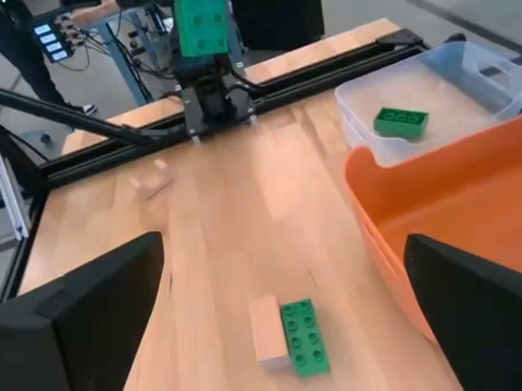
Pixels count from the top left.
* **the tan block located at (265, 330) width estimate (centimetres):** 3.0
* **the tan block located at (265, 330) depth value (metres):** 0.331
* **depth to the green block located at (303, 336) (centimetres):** 32.6
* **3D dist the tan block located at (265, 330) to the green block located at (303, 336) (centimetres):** 3.6
